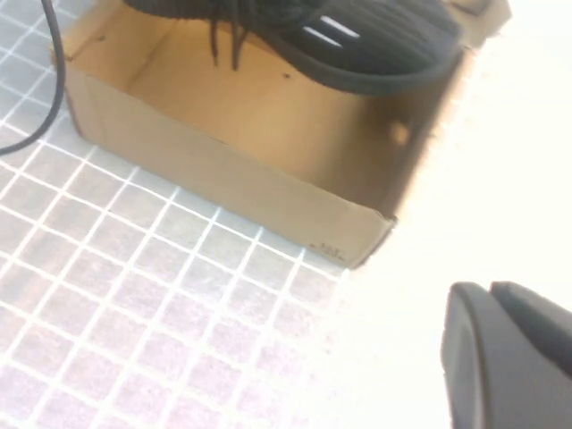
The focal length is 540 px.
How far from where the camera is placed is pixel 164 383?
468 mm

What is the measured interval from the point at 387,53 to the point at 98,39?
26.2cm

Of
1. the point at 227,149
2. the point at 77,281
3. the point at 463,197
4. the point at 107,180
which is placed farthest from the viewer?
the point at 463,197

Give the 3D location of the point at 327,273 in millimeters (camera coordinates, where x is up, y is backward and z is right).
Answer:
(-52, -531, 49)

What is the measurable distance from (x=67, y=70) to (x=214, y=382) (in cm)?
29.4

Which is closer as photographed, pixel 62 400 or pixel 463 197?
pixel 62 400

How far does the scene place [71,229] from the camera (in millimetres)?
515

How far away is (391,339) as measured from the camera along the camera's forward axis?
1.678 ft

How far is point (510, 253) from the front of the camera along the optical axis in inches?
22.37

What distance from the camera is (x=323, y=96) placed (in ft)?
1.992

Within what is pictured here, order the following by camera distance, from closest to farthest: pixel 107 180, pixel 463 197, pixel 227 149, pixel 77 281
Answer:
pixel 227 149
pixel 77 281
pixel 107 180
pixel 463 197

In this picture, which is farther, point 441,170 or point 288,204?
point 441,170

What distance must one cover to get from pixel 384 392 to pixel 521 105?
393 mm

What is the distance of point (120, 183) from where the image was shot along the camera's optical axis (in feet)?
1.778

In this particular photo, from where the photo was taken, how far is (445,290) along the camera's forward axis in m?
0.540

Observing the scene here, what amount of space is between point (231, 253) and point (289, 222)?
2.66 inches

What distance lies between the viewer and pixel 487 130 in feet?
2.080

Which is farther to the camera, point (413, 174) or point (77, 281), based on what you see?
point (77, 281)

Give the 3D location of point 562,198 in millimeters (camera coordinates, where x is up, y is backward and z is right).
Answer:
(25, -607, 318)

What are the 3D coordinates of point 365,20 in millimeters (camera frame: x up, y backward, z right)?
(144, -387, 62)

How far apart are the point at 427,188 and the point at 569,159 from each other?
18.5cm

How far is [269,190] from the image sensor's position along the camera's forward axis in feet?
1.519

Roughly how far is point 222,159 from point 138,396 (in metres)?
0.214
